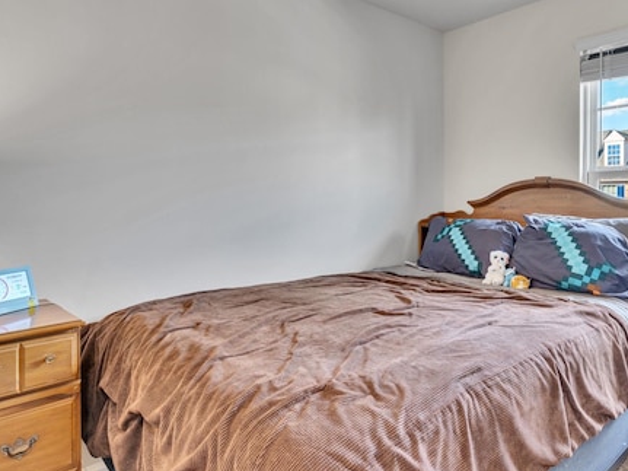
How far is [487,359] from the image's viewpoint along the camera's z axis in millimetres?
1202

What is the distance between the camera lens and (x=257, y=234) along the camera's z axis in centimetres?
255

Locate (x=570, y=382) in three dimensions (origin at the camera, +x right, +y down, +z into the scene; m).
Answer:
(0.77, 0.44, 1.32)

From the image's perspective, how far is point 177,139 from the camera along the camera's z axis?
2275mm

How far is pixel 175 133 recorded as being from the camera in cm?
227

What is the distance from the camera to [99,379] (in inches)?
67.4

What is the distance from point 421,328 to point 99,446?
114 centimetres

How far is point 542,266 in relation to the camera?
7.15 ft

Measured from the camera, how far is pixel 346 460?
2.74 ft

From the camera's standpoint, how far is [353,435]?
34.8 inches

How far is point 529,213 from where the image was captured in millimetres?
2676

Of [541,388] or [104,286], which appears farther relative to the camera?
[104,286]

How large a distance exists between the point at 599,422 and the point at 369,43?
97.9 inches

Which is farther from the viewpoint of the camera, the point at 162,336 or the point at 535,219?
the point at 535,219

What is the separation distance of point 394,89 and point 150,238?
6.12ft

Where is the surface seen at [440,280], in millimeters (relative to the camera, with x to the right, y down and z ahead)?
(679, 240, 2403)

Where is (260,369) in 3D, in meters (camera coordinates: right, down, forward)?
(-0.13, 0.33, 1.20)

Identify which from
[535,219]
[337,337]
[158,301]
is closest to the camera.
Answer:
[337,337]

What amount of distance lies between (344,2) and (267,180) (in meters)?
1.26

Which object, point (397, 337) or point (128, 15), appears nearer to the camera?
point (397, 337)

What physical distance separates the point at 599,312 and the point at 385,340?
0.91 meters

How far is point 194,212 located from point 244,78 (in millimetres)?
756

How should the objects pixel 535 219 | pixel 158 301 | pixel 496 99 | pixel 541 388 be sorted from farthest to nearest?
pixel 496 99 > pixel 535 219 > pixel 158 301 > pixel 541 388
